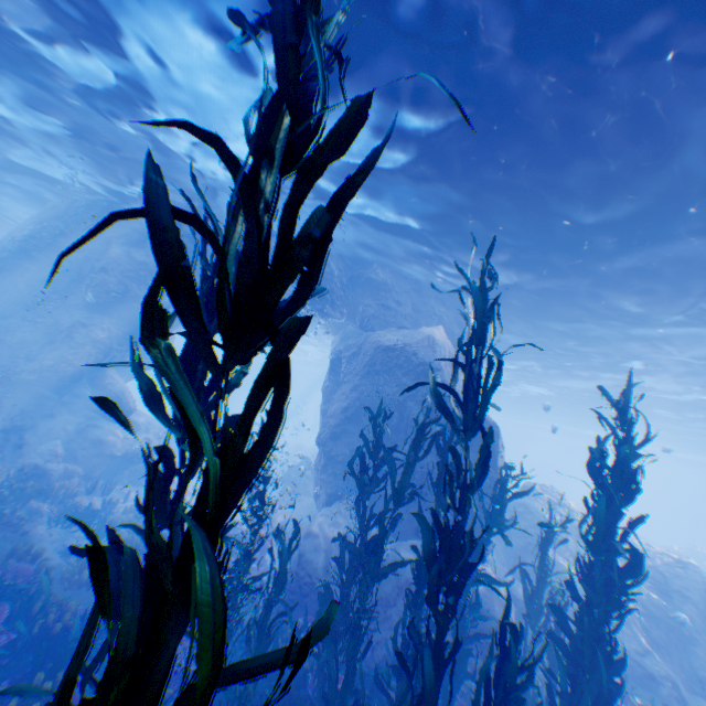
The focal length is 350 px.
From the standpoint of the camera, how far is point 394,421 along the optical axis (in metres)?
12.8

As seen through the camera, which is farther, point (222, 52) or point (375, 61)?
point (222, 52)

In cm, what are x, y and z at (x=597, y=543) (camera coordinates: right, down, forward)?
(369, 287, 532)

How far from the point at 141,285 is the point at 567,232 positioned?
1704 cm

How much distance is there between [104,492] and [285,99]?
1898cm

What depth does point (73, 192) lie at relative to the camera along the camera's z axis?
1630 cm

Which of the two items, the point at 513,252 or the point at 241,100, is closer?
the point at 241,100

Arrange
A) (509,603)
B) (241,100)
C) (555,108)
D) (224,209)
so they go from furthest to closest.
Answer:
(224,209) → (241,100) → (555,108) → (509,603)

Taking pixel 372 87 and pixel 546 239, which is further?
pixel 546 239

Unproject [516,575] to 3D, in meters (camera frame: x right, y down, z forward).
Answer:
(6.63, 9.00, 14.30)

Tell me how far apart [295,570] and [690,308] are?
15299mm

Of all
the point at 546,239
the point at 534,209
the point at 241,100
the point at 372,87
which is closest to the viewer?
the point at 372,87

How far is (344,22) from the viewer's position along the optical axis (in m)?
6.19

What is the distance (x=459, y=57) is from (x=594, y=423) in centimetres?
4395

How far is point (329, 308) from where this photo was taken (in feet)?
48.6

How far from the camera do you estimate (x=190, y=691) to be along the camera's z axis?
4.14 feet

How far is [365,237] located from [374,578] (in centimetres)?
1093

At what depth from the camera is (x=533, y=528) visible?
14.2 metres

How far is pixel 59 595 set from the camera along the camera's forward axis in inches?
311

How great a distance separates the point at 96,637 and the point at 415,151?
13225 mm

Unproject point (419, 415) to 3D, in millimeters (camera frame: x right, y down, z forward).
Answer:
(2179, 2035, 11523)

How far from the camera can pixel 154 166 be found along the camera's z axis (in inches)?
59.4

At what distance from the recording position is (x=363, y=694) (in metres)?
5.23
